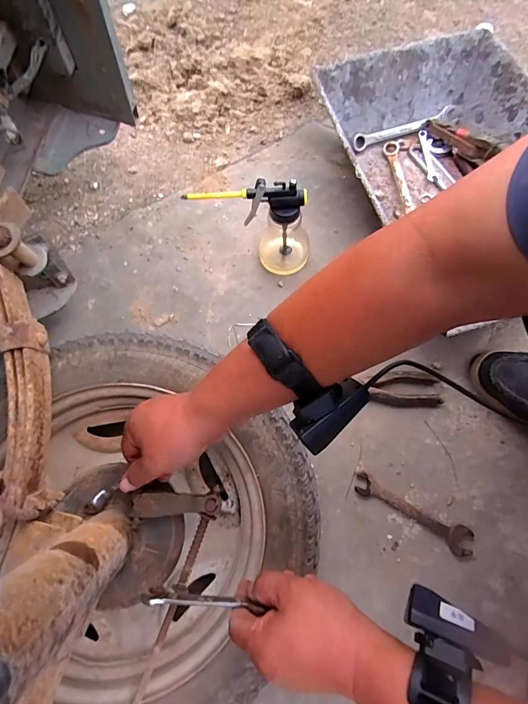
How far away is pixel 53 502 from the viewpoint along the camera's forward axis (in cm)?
35.6

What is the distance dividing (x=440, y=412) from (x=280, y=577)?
0.33m

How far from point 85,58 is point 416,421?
657mm

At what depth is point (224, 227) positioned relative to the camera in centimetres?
62.2

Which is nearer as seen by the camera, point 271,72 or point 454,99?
point 454,99

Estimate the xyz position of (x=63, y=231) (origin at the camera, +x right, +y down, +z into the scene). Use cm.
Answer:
(-33.6, -20.2, 63.3)

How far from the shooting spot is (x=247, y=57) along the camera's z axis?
0.74 meters

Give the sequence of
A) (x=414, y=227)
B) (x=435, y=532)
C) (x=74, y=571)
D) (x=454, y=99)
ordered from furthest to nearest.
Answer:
1. (x=454, y=99)
2. (x=435, y=532)
3. (x=74, y=571)
4. (x=414, y=227)

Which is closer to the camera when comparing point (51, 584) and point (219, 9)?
point (51, 584)

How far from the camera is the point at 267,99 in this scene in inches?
28.30

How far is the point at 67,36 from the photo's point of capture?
18.38 inches

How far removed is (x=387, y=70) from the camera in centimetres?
60.4

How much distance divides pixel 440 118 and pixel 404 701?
0.79 meters

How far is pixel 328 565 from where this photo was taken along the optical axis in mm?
475

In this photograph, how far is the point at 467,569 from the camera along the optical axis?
472mm

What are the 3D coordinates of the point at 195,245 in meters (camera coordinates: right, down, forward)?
(-0.112, -0.173, 0.613)

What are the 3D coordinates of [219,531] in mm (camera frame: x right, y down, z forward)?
(-54, 215, 453)

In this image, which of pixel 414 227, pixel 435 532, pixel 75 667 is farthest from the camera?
pixel 435 532

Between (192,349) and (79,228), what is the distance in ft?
1.16

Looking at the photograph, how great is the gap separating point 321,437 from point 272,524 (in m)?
0.16

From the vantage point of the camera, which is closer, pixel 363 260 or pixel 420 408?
pixel 363 260

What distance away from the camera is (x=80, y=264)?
601 mm

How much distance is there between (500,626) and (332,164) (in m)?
0.72
